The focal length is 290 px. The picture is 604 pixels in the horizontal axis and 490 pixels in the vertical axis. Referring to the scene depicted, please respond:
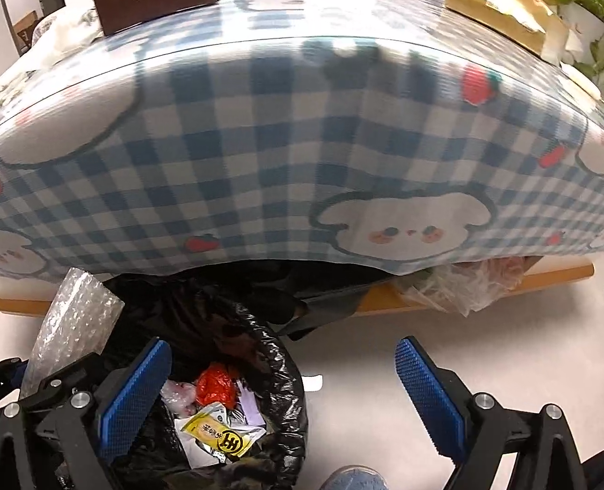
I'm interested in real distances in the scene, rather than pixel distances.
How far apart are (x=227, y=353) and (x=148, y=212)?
10.44 inches

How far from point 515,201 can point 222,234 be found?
196 millimetres

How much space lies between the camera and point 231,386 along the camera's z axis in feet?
1.253

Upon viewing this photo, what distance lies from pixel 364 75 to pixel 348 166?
4.8 cm

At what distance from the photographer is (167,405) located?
0.357m

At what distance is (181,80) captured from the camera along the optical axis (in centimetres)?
8.4

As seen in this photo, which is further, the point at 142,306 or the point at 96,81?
the point at 142,306

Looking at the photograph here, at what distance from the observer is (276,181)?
0.140 metres

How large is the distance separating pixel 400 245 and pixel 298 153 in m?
0.104

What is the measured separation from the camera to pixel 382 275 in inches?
11.87

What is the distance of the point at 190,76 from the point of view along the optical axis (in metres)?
0.084

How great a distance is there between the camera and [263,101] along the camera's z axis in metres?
0.097

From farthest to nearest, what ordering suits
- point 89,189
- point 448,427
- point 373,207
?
point 373,207
point 89,189
point 448,427

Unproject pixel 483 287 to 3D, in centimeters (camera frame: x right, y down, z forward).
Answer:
(21.8, 4.6, 28.7)

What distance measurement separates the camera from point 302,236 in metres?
0.189

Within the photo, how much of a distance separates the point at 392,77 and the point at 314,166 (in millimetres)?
56

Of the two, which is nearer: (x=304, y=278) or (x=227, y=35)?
(x=227, y=35)

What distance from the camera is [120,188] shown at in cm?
12.1

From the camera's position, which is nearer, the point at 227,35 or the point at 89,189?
the point at 227,35

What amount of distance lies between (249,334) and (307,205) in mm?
130

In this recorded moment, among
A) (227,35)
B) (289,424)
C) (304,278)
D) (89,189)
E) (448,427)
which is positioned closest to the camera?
(448,427)

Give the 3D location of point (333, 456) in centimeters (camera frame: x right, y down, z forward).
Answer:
(5.6, 34.0, 36.6)

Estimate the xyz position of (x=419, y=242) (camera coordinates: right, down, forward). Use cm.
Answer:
(8.0, -0.2, 18.4)
